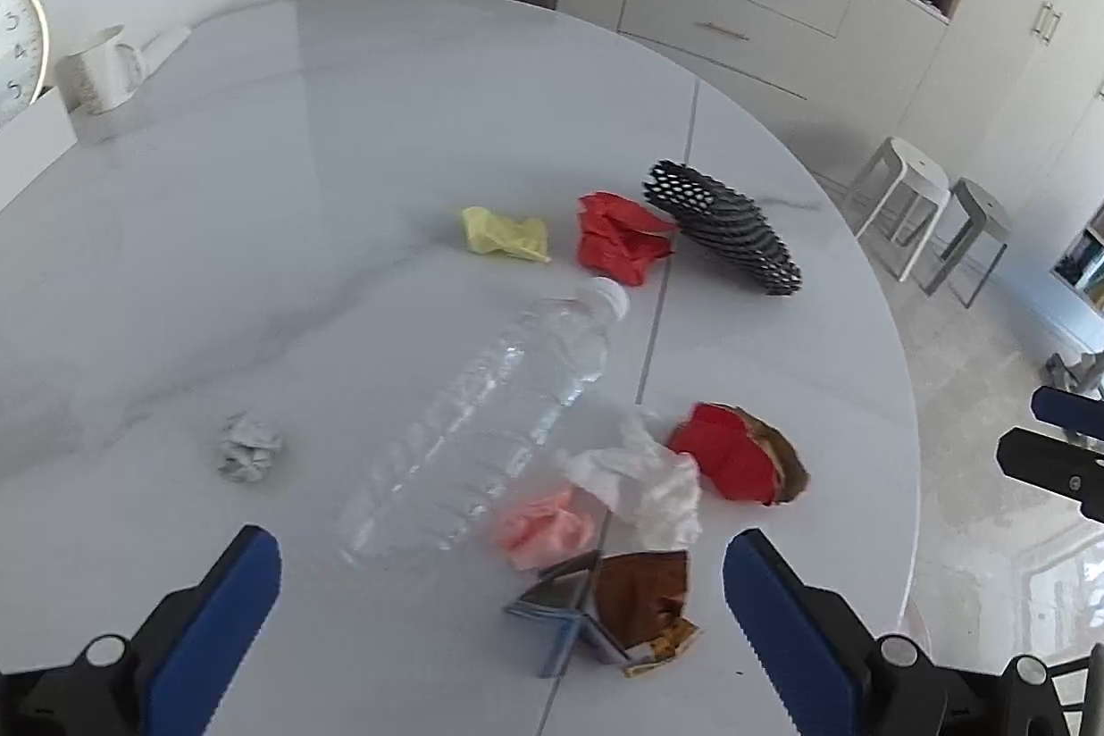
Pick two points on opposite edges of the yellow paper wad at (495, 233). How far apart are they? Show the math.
True size: about 6.4 cm
Edges: (461, 228), (548, 241)
Size in pixels = sqrt((548 - 461)^2 + (241 - 228)^2) = 88 px
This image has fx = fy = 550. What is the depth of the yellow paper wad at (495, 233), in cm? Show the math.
Distance = focal length * true size / size in pixels = 550 * 6.4 / 88 = 40.0 cm
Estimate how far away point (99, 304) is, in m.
0.345
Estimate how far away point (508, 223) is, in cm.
40.4
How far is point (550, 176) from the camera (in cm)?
46.8
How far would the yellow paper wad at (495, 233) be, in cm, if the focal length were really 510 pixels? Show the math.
Distance = focal length * true size / size in pixels = 510 * 6.4 / 88 = 37.1 cm
